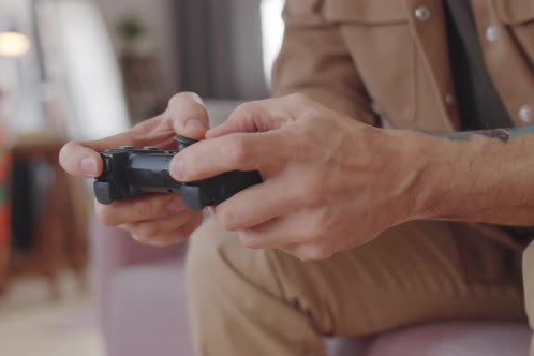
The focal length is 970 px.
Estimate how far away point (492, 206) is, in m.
0.744
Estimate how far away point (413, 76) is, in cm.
97.7
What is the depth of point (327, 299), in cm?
84.6
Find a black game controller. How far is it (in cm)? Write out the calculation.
Location: (159, 179)
Opposite edges: (103, 171), (257, 183)
Span in the image = √((257 − 103)² + (183 − 171)²) = 154 px
True span ≈ 11.5 cm
Depth = focal length × true span ÷ span in the image = 970 × 11.5 ÷ 154 = 72.4 cm
